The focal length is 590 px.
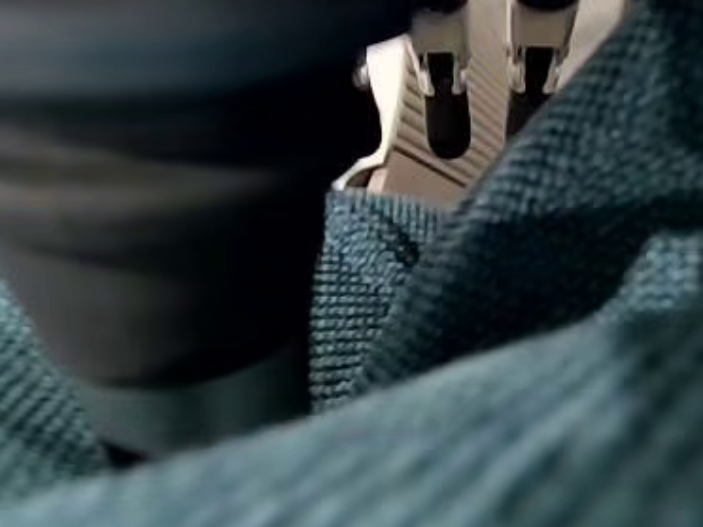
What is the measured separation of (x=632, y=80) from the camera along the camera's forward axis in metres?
0.074

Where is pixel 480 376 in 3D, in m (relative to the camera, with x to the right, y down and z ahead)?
(0.014, 0.012, 0.061)

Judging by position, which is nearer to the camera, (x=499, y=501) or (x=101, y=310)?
(x=499, y=501)

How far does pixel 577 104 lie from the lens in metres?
0.078

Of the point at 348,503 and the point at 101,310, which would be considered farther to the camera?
the point at 101,310

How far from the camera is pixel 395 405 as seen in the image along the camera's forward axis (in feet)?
0.198

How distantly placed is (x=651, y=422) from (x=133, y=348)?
0.057 meters

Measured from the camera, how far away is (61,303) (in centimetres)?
6.9

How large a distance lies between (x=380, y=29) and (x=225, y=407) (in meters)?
0.052

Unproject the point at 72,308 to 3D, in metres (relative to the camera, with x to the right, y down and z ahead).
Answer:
(-0.030, 0.005, 0.070)

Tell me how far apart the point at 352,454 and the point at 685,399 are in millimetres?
30

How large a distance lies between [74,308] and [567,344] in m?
0.054

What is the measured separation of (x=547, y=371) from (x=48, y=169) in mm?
53

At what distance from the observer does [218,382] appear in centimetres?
8.0

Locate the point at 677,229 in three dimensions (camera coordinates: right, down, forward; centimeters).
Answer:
(3.9, -0.4, 6.8)

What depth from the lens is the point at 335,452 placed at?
0.175ft

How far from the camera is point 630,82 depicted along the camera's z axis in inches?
2.92

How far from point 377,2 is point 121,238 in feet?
0.116

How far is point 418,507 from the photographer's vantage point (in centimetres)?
4.8

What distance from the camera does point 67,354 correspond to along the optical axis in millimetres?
76
